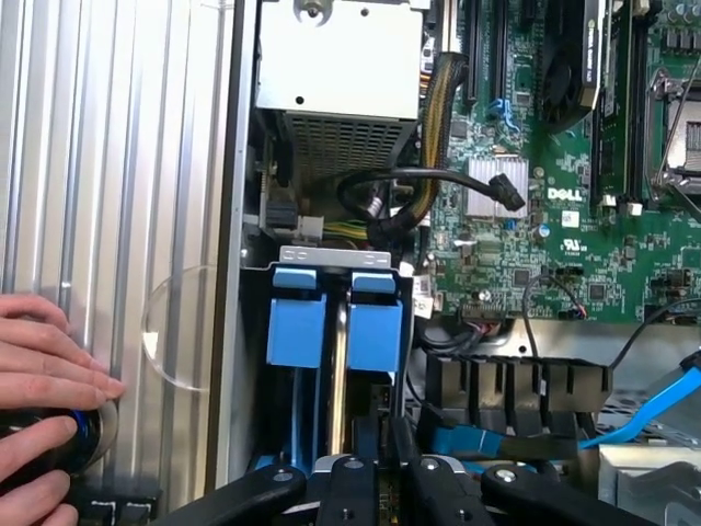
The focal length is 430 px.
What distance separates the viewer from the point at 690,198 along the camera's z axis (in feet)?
1.04

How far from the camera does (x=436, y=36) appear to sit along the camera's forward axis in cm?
31.2

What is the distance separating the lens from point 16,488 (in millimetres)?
243

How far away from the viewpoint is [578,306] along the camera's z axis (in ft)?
0.98

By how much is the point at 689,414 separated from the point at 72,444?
0.39 metres

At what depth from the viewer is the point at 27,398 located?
0.828 feet

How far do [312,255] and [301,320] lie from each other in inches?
1.02

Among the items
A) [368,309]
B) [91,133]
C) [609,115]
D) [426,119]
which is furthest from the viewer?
[91,133]

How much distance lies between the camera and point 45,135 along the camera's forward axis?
0.32m

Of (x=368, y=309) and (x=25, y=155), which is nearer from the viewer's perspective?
(x=368, y=309)

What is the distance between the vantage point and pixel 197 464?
0.32 m

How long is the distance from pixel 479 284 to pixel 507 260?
0.03m

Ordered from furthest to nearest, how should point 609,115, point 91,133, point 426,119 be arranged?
point 91,133, point 609,115, point 426,119

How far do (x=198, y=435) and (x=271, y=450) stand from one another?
5.26 inches

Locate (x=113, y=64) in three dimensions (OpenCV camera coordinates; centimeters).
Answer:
(-18.1, -15.7, 32.7)

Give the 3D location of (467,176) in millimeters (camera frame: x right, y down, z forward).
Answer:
(63, -49, 231)

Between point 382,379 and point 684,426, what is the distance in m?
0.21

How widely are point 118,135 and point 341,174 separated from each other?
19.2 cm

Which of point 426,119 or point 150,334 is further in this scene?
point 150,334

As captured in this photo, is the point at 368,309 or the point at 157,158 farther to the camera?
the point at 157,158

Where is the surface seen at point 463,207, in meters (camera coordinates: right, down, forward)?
(0.082, -0.044, 0.311)

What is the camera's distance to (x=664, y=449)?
0.24 meters

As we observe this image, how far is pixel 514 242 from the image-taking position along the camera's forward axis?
315 millimetres
